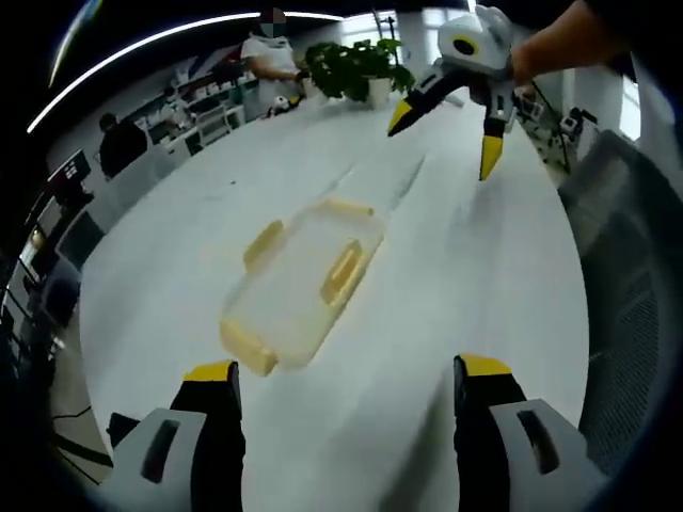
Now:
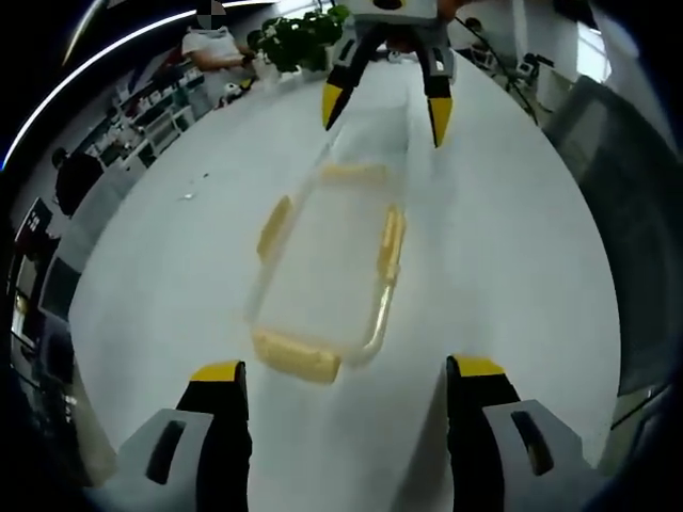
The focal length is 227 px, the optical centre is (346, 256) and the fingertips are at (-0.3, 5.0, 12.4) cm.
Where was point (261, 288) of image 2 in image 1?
[240, 290]
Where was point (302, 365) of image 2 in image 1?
[247, 354]
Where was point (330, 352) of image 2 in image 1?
[268, 349]
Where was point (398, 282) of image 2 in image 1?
[348, 307]
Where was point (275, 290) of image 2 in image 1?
[250, 294]
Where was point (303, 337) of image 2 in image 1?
[254, 334]
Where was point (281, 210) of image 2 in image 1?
[271, 231]
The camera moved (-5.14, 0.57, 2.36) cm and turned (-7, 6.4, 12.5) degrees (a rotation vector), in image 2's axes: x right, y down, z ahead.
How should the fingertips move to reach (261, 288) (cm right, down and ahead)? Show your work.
Match in image 1: (240, 290)
Lens distortion: too large to triangulate
Estimated depth ≈ 18.0 cm
Right of the camera ≈ -7.1 cm
Down from the camera ≈ 2.7 cm
From the fingertips = (right, down, depth) − fingertips = (-7.1, 2.7, 18.0) − (-0.3, 5.0, 12.4) = (-6.8, -2.3, 5.6) cm
Is that point where the fingertips would close? no
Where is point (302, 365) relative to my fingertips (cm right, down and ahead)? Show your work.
Match in image 1: (247, 354)
Lens distortion: too large to triangulate
Estimated depth ≈ 13.4 cm
Right of the camera ≈ -2.9 cm
Down from the camera ≈ 7.1 cm
From the fingertips = (right, down, depth) − fingertips = (-2.9, 7.1, 13.4) − (-0.3, 5.0, 12.4) = (-2.6, 2.1, 1.0) cm
Is that point where the fingertips would close? no
